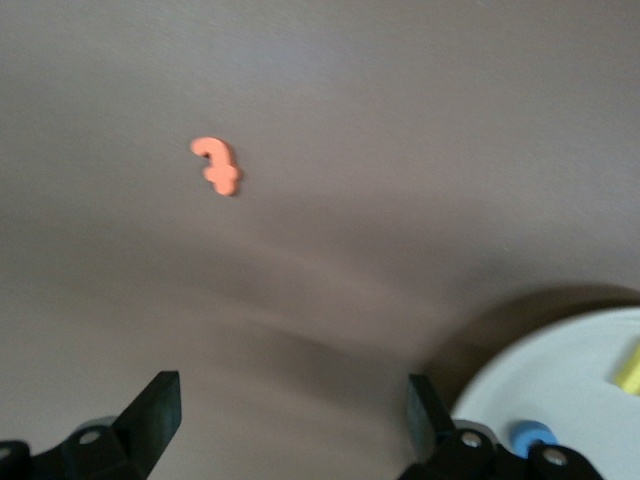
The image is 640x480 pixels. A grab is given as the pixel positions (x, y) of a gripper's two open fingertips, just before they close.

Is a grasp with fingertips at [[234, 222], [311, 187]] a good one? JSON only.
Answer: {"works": false, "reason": "misses"}

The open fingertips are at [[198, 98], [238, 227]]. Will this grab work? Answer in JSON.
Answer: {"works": true}

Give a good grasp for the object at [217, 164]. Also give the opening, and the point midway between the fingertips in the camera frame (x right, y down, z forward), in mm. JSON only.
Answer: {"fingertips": [[191, 178], [253, 149]], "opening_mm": 38, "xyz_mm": [-54, -41, 207]}

